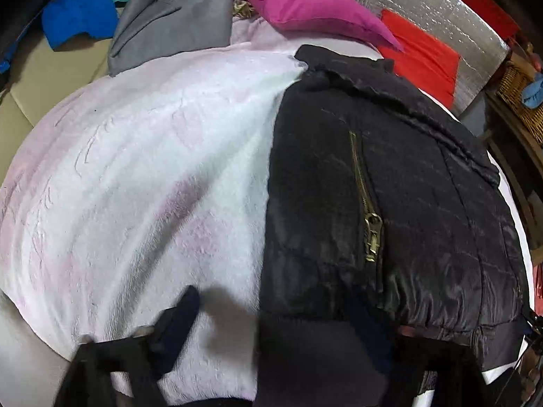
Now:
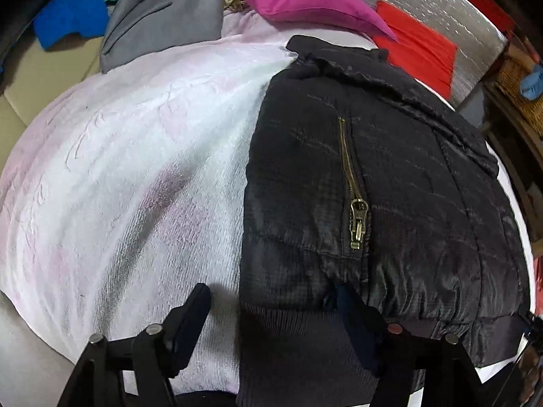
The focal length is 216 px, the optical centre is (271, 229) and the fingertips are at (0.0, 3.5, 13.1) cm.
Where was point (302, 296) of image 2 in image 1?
[320, 306]
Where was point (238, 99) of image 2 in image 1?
[251, 109]
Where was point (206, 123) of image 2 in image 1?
[221, 134]
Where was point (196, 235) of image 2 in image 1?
[215, 247]
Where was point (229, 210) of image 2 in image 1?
[248, 223]
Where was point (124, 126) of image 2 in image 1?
[136, 132]
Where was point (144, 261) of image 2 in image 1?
[162, 272]
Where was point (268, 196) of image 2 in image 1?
[289, 211]
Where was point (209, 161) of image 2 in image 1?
[225, 173]
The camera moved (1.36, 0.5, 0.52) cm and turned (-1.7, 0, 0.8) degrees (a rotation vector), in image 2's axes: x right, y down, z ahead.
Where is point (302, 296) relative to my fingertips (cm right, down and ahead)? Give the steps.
In image 1: (320, 306)
Lens distortion: too large to triangulate
Estimated depth ≈ 12.1 cm
Right of the camera ≈ 1.8 cm
Down from the camera ≈ 3.9 cm
Offset = (right, down, depth) - fingertips = (1.8, 3.9, 12.1) - (0.0, 3.5, 13.1) = (1.8, 0.4, -1.0) cm
Is that point where the fingertips would close? yes
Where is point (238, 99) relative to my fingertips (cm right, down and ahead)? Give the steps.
In image 1: (251, 109)
Lens distortion: too large to triangulate
Estimated depth ≈ 22.3 cm
Right of the camera ≈ -4.1 cm
Down from the camera ≈ -15.6 cm
Offset = (right, down, depth) - fingertips = (-4.1, -15.6, 22.3) - (0.0, 3.5, 13.1) = (-4.1, -19.1, 9.2) cm
Is that point where the fingertips would close? no
